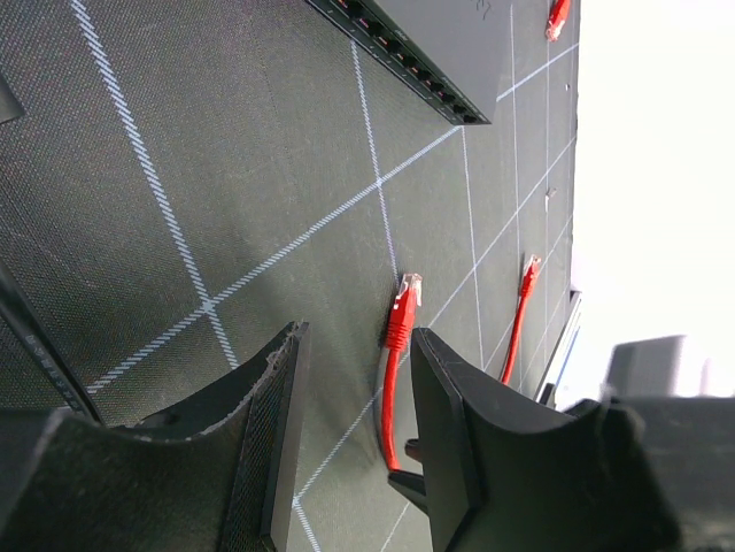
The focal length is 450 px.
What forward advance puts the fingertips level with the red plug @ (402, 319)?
5.8 cm

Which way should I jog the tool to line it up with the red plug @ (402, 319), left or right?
Right

